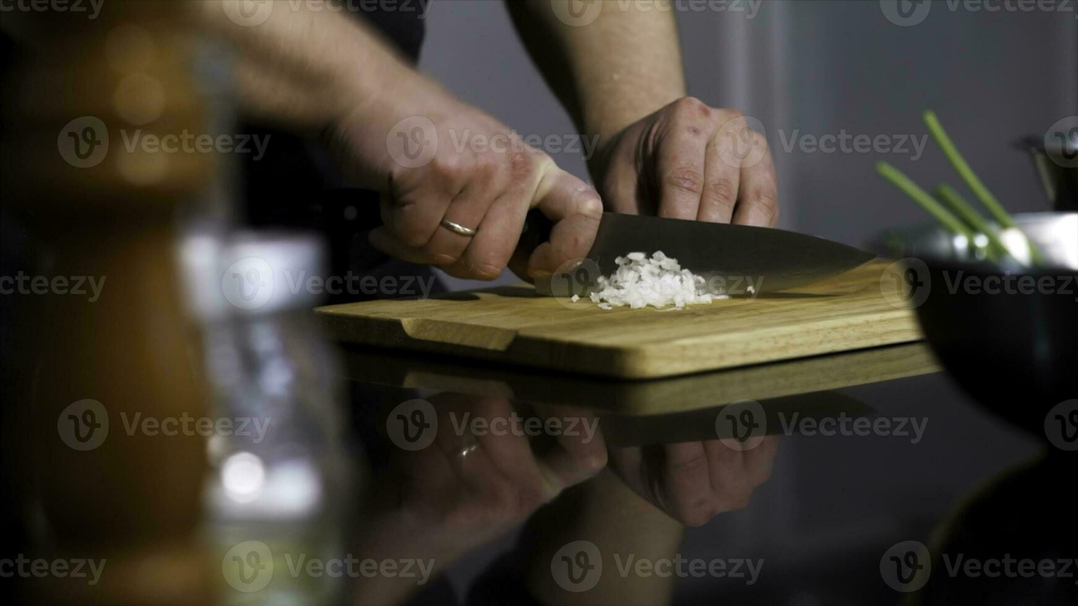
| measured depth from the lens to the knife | 33.9 in |
